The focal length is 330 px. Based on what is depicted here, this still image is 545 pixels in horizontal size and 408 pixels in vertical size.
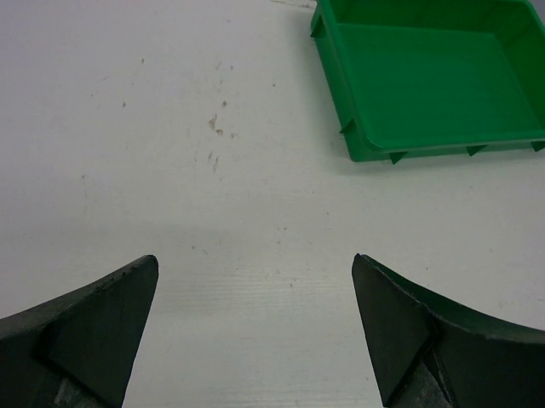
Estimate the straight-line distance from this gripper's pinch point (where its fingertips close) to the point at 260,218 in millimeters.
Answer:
196

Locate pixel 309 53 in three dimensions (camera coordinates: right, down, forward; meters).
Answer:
(0.042, -0.204, 0.442)

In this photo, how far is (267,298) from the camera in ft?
1.040

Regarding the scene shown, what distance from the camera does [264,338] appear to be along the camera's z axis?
0.996 ft

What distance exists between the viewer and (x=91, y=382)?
93mm

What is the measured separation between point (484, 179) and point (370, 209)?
0.619 ft

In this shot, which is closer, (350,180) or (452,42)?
(350,180)

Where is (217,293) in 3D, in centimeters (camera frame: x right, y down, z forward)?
(-5.6, 8.1, 30.7)

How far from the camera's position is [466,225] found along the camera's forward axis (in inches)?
16.07

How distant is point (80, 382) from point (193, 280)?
22.1 centimetres

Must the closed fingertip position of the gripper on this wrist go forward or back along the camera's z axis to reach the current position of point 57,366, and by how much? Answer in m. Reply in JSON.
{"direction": "back", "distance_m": 0.070}

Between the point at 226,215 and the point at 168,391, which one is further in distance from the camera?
the point at 226,215

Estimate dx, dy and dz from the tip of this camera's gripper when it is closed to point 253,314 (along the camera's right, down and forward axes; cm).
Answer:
(-1.5, 7.6, 16.0)

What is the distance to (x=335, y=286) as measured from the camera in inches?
13.31

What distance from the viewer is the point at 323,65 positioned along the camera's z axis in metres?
0.435

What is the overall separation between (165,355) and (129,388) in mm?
35

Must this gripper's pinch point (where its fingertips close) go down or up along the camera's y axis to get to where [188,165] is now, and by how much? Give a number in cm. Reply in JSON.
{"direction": "up", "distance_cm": 6.7}

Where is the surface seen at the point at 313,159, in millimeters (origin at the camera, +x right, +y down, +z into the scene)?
(42, -55, 385)

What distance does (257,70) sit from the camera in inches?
16.14

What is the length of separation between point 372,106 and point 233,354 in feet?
1.118

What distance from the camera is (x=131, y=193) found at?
0.319 metres

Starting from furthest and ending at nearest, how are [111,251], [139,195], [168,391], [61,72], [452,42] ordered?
[452,42]
[61,72]
[139,195]
[111,251]
[168,391]

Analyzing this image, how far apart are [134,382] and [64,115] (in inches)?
10.32

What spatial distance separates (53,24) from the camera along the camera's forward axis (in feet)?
1.189

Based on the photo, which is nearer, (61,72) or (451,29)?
(61,72)

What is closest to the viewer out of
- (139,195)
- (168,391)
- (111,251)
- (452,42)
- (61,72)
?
(168,391)

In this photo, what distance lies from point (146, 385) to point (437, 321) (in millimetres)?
266
